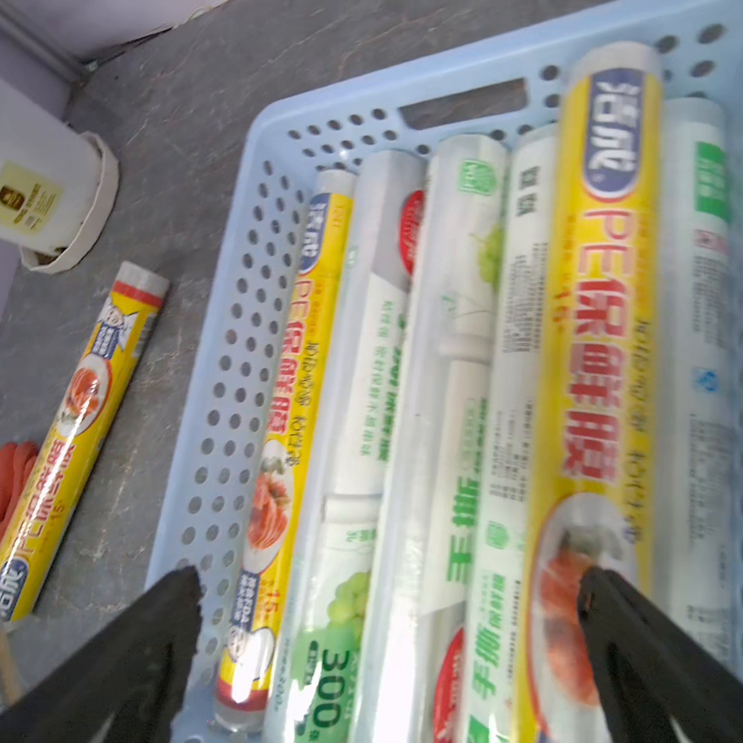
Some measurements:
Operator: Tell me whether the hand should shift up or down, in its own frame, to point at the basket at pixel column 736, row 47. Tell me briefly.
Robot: It's up in the gripper's frame.
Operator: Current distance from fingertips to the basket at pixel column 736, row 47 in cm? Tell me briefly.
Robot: It's 22.9 centimeters.
